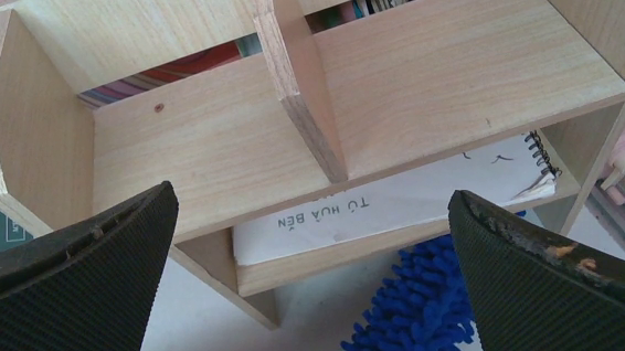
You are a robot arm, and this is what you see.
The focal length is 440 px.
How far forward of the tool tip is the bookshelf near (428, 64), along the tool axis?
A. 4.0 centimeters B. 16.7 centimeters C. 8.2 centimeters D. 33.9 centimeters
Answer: B.
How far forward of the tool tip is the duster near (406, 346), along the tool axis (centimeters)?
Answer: 1.6 centimeters
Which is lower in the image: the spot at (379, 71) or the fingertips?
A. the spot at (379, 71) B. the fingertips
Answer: B.
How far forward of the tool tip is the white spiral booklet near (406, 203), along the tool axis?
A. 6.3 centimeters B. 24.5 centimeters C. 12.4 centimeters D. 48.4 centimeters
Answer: C.
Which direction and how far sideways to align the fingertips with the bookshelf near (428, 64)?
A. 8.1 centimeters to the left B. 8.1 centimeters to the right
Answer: B.
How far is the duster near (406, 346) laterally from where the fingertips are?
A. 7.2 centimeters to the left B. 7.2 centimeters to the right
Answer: B.
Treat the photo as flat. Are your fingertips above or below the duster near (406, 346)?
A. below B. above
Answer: B.
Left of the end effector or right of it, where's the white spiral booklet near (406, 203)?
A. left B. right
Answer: B.
